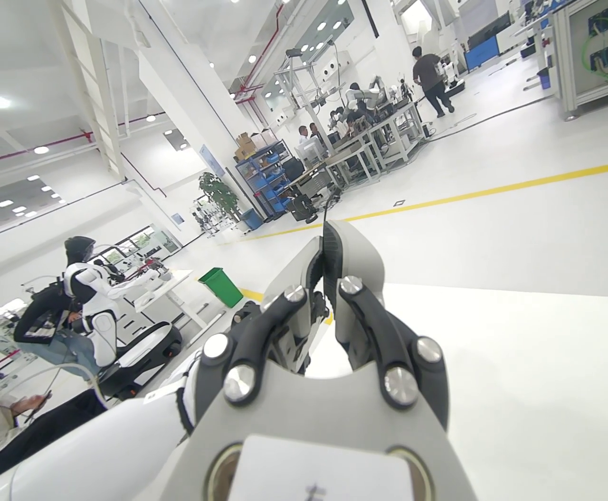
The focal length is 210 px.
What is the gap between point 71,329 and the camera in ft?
6.559

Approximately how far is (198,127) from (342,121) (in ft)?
9.893

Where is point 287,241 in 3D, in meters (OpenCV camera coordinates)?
(-0.582, 0.114, 3.527)

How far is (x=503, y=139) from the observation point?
2520 mm

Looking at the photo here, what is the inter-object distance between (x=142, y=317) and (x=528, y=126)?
16.503ft

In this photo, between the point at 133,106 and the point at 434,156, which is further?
the point at 133,106

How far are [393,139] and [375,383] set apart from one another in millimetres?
4218

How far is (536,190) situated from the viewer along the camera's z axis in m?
1.564

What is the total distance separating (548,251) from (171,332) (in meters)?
3.170

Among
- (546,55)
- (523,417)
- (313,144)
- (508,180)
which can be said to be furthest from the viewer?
(313,144)

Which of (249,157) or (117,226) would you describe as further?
(117,226)

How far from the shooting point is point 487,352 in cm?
32.3

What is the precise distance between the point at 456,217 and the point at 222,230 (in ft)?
20.181

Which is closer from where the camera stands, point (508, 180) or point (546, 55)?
point (508, 180)

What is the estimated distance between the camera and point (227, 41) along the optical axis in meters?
5.346

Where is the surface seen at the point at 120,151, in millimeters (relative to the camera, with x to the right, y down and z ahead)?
(-6065, -2496, 6380)

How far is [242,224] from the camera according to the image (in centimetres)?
557.0

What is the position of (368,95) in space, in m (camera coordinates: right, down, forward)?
(0.729, -2.174, 3.302)

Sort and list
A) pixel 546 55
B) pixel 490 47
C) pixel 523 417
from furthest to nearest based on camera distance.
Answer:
pixel 490 47 → pixel 546 55 → pixel 523 417

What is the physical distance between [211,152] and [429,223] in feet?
15.039

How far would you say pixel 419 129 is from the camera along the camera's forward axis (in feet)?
12.756

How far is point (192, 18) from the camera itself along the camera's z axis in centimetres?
455.1

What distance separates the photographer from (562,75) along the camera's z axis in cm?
203.1
